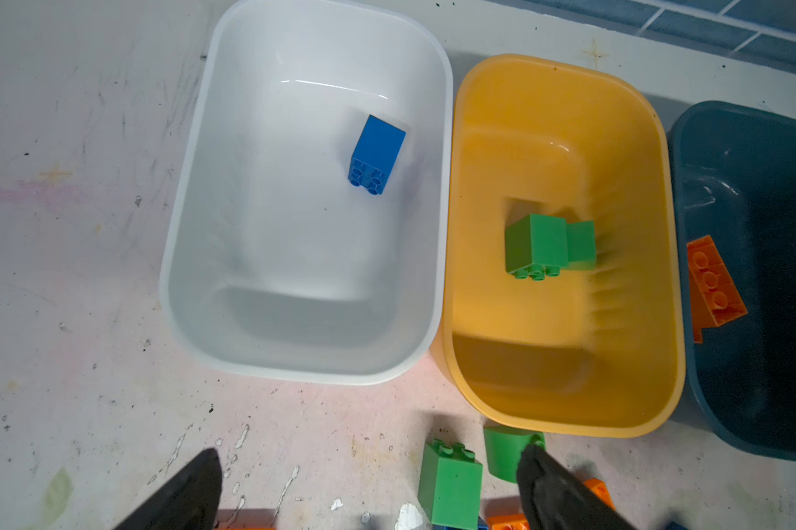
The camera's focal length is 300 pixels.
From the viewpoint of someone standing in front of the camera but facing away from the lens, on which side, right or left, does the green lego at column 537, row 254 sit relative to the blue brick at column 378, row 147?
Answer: right
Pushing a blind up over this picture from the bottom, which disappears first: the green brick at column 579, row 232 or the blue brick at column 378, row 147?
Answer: the green brick
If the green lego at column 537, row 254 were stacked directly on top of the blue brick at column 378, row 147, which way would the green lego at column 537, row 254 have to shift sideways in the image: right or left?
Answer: left
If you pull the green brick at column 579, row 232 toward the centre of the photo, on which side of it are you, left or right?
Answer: left
